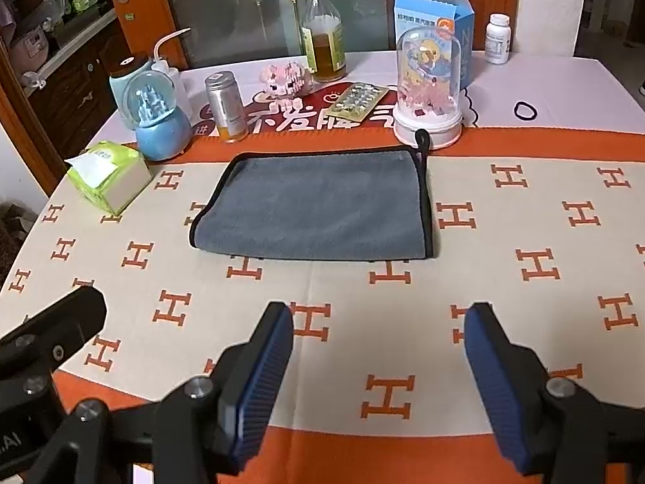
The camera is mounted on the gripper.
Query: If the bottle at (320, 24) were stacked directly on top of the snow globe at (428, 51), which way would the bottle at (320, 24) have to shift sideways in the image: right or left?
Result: right
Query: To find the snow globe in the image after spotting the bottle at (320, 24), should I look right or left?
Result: right
